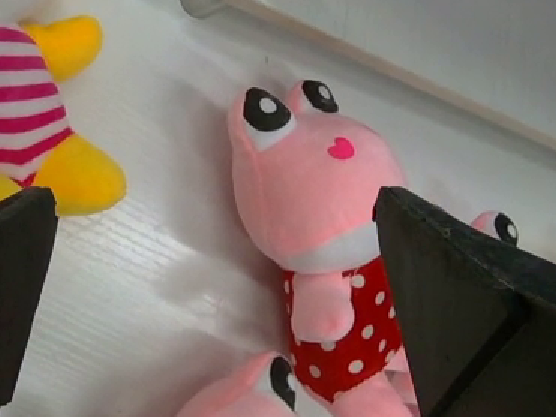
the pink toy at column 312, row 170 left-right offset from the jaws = right 4.4 centimeters
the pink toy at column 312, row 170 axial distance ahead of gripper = 9.2 centimeters
